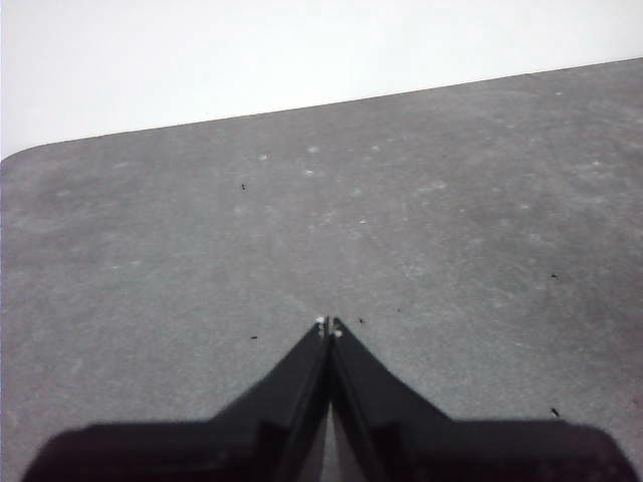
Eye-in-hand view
The depth at the surface at 273,90 is 0.732 m.
The depth at the surface at 539,321 is 0.295 m.
The depth at the surface at 411,282 is 0.340 m.
The depth at the surface at 443,262 is 0.357 m.
The depth at the surface at 384,101 is 0.751 m.
